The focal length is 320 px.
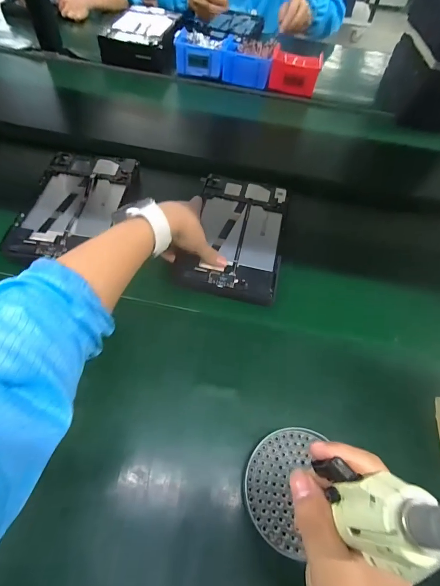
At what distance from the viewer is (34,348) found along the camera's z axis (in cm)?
22.0

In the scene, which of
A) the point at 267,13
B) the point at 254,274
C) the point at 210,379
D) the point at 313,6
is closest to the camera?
the point at 210,379

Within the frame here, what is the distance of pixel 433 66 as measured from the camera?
0.65 meters

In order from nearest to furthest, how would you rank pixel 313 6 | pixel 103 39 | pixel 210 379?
1. pixel 210 379
2. pixel 103 39
3. pixel 313 6

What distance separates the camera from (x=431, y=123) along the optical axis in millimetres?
746

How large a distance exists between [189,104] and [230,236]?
595mm

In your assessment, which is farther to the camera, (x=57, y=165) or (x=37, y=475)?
(x=57, y=165)

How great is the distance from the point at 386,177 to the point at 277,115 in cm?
42.5

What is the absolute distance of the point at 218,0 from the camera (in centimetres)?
84.0

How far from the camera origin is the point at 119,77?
83.2 cm

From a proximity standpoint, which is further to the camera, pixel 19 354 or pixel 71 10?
pixel 71 10

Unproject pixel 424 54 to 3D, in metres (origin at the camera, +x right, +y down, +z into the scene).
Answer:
(0.425, -0.497, 0.664)

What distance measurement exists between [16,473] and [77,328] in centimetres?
10.4

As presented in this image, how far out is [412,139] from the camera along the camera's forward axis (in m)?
0.80

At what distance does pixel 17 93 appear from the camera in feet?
4.26

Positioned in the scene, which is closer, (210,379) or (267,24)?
(210,379)

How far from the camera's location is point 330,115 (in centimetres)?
82.8

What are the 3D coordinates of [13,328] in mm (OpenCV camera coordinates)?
(-141, 24, 217)

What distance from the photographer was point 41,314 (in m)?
0.23

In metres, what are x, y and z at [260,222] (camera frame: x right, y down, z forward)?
(0.067, -0.116, 0.525)

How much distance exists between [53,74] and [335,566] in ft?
3.57

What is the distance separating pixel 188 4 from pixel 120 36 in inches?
12.18

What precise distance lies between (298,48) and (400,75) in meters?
0.49
